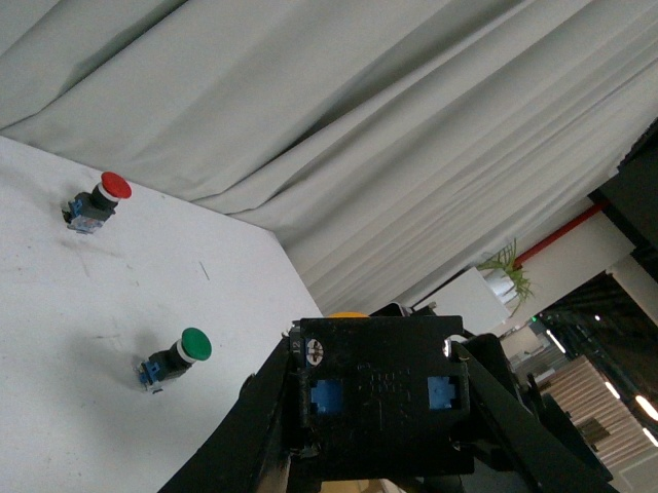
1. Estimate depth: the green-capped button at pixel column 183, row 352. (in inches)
Looks like 16.4 inches.
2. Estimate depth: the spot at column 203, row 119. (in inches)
Looks like 23.0 inches.
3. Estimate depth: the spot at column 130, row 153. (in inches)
Looks like 22.3 inches.
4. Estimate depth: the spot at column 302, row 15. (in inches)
Looks like 20.2 inches.
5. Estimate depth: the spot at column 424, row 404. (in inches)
Looks like 3.2 inches.
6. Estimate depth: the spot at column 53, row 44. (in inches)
Looks like 15.4 inches.
